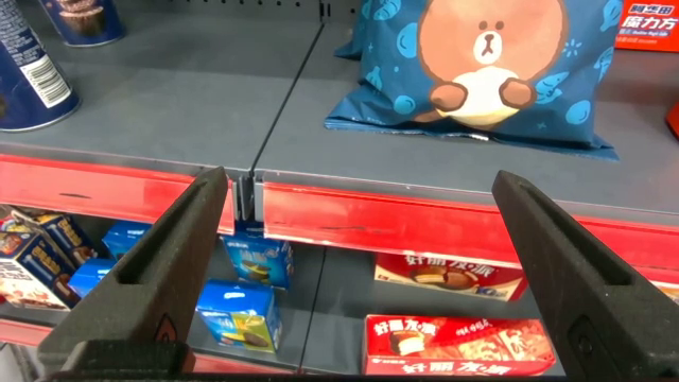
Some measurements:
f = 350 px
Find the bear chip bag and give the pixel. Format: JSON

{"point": [483, 64]}

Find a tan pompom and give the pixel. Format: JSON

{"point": null}

